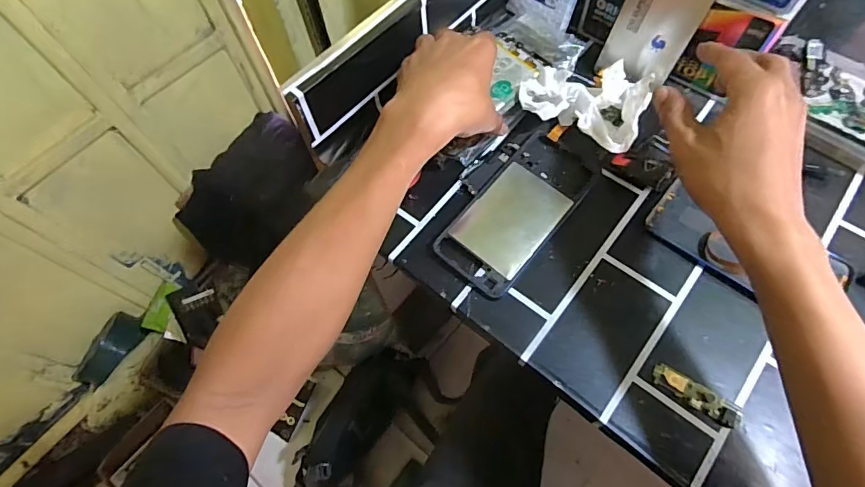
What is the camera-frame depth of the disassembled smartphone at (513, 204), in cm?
41.1
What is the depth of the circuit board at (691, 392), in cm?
34.1
